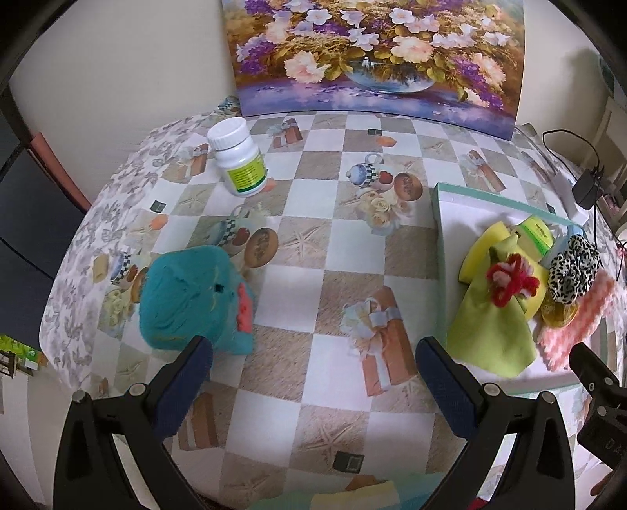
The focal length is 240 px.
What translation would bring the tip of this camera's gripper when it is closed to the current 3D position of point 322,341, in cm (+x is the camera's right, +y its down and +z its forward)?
(1.0, 3.2, 8.7)

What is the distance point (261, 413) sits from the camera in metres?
0.19

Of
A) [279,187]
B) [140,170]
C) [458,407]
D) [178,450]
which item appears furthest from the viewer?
[140,170]

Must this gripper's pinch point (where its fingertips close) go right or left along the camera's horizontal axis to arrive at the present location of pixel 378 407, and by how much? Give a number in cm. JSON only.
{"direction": "right", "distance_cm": 5.9}

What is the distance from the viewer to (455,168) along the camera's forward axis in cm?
29.5

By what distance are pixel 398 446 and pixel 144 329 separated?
234mm

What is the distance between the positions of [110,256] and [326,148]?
0.41m

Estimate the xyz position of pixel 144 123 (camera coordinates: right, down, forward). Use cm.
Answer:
(-55.2, -47.7, 53.3)

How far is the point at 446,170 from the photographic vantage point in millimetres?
296

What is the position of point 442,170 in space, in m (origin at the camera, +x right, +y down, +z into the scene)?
(0.192, -0.146, 0.296)

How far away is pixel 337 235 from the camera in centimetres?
26.8

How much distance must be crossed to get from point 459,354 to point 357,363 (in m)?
0.10

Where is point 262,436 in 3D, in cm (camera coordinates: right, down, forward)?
(-4.6, 15.3, 18.0)

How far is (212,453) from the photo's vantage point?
0.17 metres

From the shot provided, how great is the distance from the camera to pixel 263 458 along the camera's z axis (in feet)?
0.55

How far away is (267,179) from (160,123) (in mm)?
562

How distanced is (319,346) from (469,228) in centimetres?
22.3

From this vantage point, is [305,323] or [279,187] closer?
[305,323]

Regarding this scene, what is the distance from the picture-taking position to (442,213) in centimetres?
26.0

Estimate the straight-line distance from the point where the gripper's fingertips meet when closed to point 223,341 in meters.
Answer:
0.07

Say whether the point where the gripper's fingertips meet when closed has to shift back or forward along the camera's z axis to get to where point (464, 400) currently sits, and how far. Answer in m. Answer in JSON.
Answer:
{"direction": "back", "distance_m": 0.069}

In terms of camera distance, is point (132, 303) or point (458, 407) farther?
point (132, 303)

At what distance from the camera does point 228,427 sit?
18.5cm

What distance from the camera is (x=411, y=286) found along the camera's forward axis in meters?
0.23

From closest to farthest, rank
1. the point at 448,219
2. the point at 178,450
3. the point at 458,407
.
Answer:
the point at 458,407 → the point at 178,450 → the point at 448,219

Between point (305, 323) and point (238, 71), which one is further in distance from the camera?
point (238, 71)

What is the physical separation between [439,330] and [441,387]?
5.36 inches
